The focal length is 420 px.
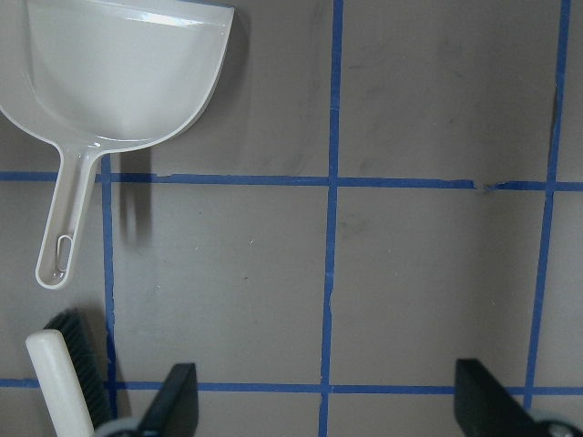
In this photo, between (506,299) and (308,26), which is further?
(506,299)

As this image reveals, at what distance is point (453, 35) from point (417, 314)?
30.4 centimetres

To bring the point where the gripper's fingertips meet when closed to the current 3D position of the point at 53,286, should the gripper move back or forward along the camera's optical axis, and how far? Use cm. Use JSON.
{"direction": "forward", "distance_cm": 21.2}

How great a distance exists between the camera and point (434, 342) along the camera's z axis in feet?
1.57

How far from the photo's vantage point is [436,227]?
0.46 m

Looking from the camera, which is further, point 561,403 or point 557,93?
point 561,403

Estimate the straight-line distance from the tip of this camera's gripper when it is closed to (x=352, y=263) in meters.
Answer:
0.31

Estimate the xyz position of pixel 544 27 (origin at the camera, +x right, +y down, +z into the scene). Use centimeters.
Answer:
(25.9, -19.7, 43.8)

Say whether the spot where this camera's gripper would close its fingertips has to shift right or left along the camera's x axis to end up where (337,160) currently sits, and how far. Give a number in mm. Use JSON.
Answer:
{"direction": "right", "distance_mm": 33}

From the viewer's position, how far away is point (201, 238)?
1.520ft

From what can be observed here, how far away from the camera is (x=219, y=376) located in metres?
0.48

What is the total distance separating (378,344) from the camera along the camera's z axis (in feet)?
1.57

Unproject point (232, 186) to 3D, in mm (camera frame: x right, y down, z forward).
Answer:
(-69, -32, 456)

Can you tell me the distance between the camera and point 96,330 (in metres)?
0.47

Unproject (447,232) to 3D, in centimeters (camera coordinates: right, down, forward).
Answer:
(16.6, 1.9, 46.4)

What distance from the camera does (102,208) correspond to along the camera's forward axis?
0.46 metres

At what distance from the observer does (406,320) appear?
1.564 feet

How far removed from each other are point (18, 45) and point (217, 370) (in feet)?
1.33

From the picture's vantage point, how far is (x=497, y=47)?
1.444 ft

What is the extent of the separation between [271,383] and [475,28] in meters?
0.45

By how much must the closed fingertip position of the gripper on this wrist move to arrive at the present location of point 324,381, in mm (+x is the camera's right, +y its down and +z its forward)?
(21, 131, 325)

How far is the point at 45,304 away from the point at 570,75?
62.5cm

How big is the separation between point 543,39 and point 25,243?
598 mm

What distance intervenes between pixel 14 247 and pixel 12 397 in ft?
0.59
